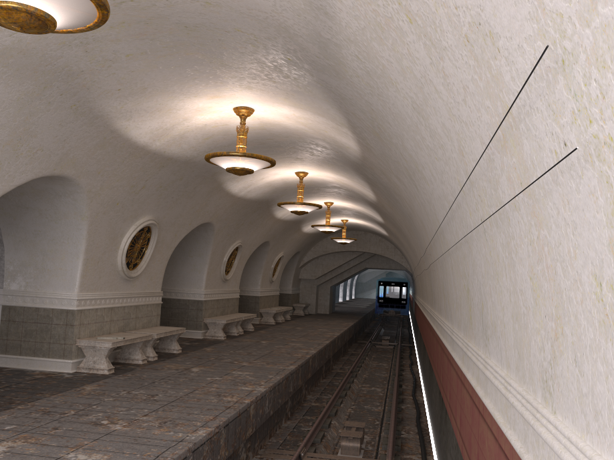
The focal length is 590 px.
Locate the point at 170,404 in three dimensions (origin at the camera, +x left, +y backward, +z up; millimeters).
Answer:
(1704, -7358, -2171)

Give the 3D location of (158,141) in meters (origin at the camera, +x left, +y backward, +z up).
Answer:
(2.25, -8.95, 1.34)

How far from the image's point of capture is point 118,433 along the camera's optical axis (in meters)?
5.91

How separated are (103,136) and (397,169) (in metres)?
3.92

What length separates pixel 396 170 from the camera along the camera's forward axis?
717cm

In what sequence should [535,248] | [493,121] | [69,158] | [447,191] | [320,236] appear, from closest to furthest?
[535,248] → [493,121] → [447,191] → [69,158] → [320,236]

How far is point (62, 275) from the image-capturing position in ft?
30.8

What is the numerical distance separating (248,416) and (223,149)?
478cm

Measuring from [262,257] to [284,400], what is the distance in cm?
1106

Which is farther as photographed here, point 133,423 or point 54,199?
point 54,199

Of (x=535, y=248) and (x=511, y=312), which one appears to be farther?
(x=511, y=312)

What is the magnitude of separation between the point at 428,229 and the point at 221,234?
8.71 m

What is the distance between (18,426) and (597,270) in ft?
20.1

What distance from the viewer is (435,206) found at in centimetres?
542

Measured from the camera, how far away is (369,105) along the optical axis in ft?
17.8

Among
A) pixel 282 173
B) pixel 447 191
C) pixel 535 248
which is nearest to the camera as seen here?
pixel 535 248

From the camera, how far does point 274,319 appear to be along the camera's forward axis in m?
22.3

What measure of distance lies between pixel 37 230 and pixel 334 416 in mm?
6431

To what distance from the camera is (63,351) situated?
30.4 feet

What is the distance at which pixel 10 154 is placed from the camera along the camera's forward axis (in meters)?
6.82

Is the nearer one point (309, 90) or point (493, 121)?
point (493, 121)

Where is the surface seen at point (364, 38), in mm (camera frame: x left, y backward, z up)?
(-368, -3806, 1228)

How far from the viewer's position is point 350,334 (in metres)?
22.3
